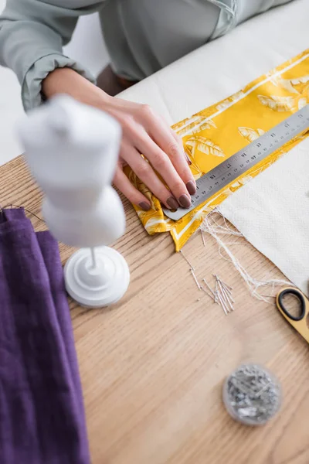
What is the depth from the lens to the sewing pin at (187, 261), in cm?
51.3
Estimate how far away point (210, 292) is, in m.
0.491
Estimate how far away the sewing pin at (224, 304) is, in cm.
48.1
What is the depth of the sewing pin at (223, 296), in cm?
48.6
